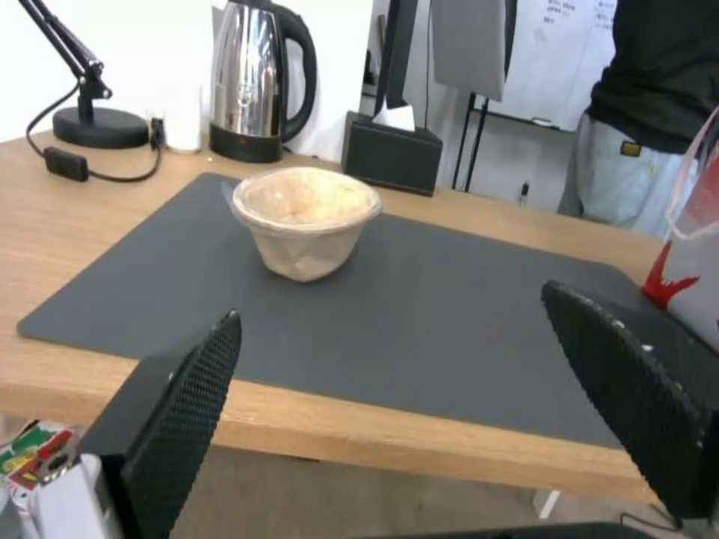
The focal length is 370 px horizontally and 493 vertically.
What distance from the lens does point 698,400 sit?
0.07 m

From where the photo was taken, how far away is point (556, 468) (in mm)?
275

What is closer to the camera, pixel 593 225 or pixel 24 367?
pixel 24 367

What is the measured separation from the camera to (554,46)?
8.210ft

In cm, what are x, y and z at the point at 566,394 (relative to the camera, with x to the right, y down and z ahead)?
(19.9, 8.6, 35.3)

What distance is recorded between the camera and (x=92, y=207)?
1.457 feet

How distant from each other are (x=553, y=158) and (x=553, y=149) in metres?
0.06

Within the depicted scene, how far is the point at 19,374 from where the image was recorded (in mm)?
240

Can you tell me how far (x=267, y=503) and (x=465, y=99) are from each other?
2514mm

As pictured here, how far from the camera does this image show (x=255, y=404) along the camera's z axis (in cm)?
26.2

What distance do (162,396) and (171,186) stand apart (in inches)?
21.55

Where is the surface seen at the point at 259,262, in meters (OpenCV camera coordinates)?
(-0.117, -0.012, 0.423)

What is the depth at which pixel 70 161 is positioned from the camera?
0.48 metres

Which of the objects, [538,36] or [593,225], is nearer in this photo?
[593,225]

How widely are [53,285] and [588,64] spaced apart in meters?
3.10

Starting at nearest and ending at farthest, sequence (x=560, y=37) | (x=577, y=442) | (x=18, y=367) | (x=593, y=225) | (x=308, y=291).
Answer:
(x=18, y=367) < (x=577, y=442) < (x=308, y=291) < (x=593, y=225) < (x=560, y=37)

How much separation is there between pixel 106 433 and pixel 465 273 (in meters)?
0.50

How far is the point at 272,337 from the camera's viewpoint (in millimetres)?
322

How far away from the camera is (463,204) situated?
0.81 metres

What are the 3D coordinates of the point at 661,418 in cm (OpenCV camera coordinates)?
(6.5, 2.3, 7.8)

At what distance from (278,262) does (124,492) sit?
1.073 ft

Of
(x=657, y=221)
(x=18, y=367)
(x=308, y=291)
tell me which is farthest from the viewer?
(x=657, y=221)

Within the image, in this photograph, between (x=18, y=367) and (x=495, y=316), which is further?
(x=495, y=316)
